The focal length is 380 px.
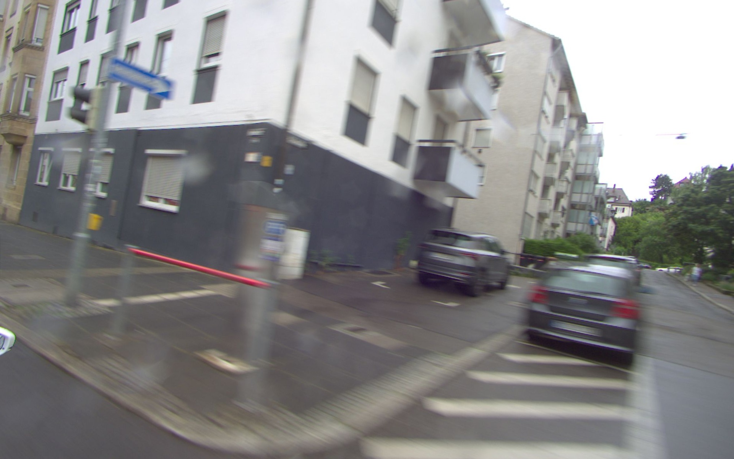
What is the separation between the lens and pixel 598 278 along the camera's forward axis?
5.79 meters

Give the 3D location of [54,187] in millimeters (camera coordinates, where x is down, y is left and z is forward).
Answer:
(-1995, 12453, 14964)

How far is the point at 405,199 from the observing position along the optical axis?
1260 cm

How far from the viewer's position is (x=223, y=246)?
26.8 feet

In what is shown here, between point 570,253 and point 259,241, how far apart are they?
82.7 feet

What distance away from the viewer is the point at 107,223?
1184 cm

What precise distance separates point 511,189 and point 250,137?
21.5 meters

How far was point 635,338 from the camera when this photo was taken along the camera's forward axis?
5.39 metres

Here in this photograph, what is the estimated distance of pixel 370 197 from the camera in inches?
431

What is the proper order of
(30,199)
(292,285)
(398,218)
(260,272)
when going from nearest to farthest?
(260,272) → (292,285) → (398,218) → (30,199)

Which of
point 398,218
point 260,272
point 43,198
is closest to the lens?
point 260,272

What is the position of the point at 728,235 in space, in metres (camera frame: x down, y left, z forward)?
(-0.46, -36.15, 37.93)

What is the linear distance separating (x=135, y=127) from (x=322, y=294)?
27.1 feet

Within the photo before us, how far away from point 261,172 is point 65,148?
12.0 m

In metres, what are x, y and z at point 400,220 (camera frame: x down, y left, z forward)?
(-0.62, -1.07, 12.49)

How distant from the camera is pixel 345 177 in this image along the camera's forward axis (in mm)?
9903

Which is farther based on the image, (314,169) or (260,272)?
(314,169)

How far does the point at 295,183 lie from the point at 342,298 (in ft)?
9.17

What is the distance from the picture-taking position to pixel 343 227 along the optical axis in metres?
10.1

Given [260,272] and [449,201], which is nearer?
[260,272]

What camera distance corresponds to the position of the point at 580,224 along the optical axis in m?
38.1

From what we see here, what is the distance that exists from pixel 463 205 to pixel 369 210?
1804 centimetres

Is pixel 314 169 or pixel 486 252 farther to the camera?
pixel 486 252
